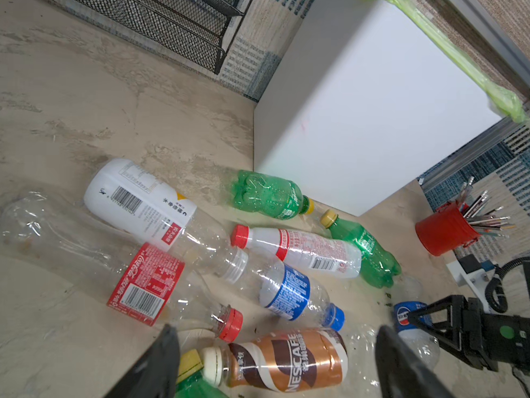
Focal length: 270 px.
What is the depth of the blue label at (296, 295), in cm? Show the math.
True span ≈ 3.9 cm
Opposite edges: (279, 288), (308, 301)
Span in the image = sqrt((308 - 279)^2 + (301 - 288)^2) = 32 px
Distance from the camera = focal length * true span / span in the image = 270 * 3.9 / 32 = 32.9 cm
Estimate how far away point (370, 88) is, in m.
0.36
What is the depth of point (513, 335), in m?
0.35
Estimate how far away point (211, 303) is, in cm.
28.3
